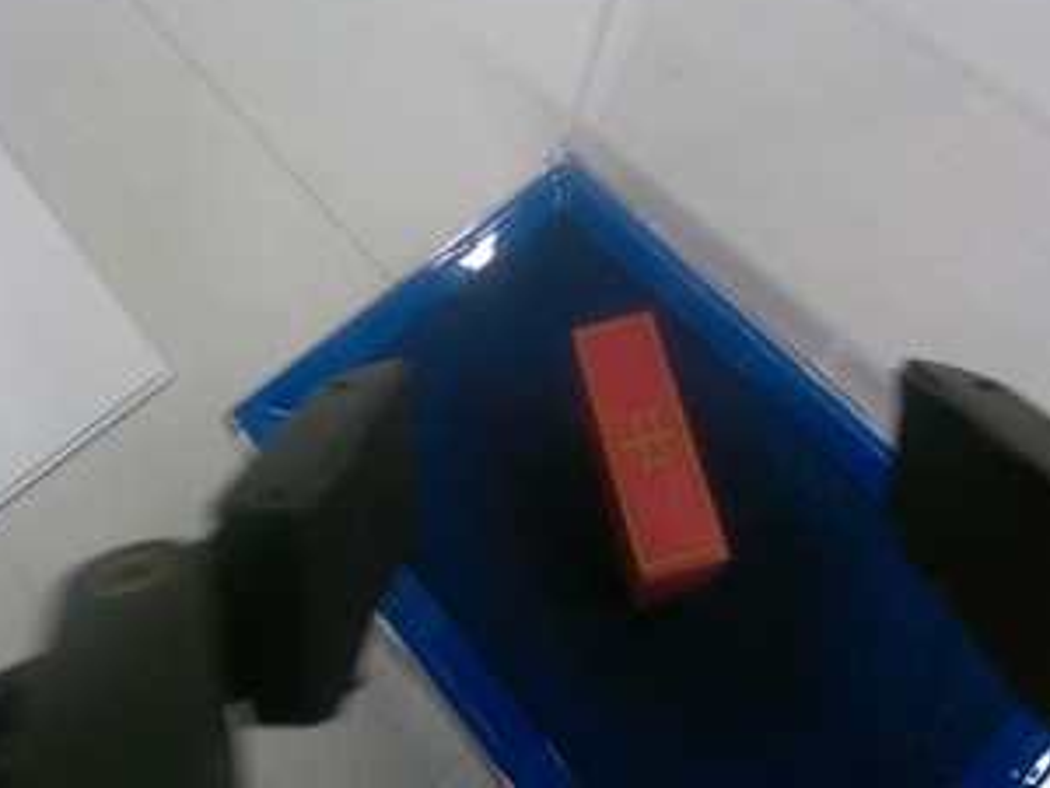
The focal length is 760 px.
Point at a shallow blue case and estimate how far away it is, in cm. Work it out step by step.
Position in the image: (810, 677)
Endpoints: (471, 725), (861, 423)
Span in pixels = √((861 - 471)² + (725 - 423)²) = 493 px
Real span ≈ 8.1 cm
Distance = focal length × real span / span in pixels = 760 × 8.1 / 493 = 12.5 cm
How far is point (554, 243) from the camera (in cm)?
15.1
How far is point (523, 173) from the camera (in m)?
0.176
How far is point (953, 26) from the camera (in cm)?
18.8
